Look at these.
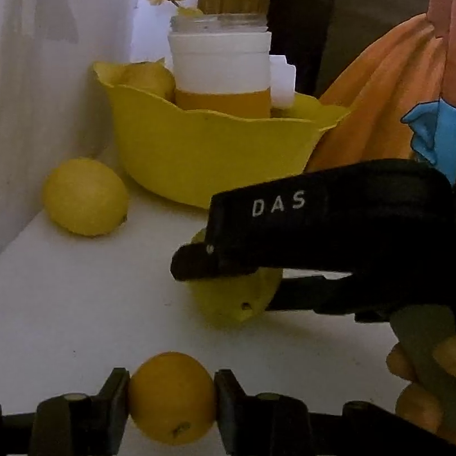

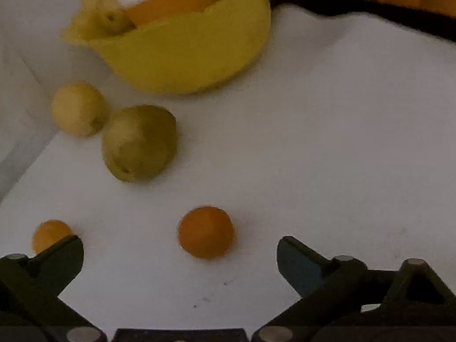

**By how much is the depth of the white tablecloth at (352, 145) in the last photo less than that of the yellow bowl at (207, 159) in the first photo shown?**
7.9 cm

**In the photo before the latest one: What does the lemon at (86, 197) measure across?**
6.2 cm

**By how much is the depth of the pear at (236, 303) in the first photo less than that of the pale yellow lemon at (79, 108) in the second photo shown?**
9.7 cm

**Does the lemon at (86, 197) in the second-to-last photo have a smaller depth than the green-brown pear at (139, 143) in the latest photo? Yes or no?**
No

